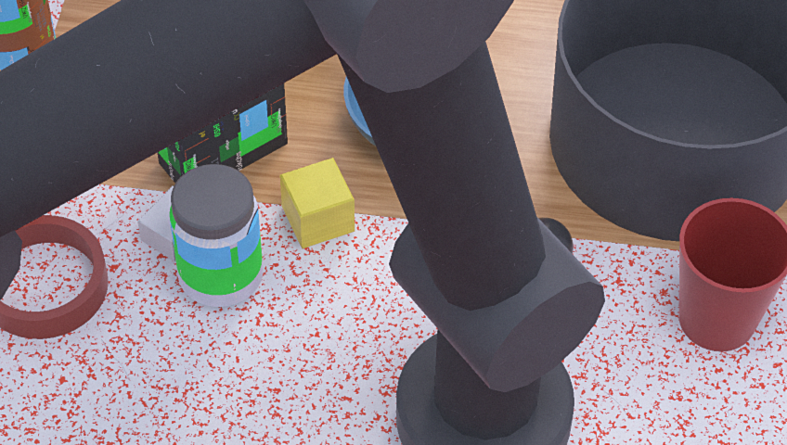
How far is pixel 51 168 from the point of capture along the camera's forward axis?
875 millimetres

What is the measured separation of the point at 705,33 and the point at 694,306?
281 mm

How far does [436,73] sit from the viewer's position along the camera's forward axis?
2.806 ft

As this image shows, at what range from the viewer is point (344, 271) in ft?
4.495

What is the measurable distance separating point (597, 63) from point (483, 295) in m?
0.435

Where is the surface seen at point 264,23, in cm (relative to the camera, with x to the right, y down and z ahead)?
(-5.7, -8.8, 83.1)

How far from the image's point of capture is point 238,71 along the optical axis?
0.846 m

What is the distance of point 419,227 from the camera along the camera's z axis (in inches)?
40.84

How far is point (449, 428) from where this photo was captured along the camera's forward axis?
49.37 inches

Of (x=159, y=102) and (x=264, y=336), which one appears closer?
(x=159, y=102)

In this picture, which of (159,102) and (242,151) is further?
(242,151)

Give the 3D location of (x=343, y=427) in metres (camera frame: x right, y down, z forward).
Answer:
(-0.034, 0.141, 1.294)

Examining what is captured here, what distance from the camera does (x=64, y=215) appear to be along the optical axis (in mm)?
1397

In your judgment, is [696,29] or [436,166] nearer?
[436,166]

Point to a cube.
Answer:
(317, 203)

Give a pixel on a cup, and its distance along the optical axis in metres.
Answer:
[731,260], 1.336 metres

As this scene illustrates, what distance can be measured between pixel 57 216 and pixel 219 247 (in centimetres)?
15.1

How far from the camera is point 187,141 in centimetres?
135.5

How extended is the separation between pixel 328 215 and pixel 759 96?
35.9 cm
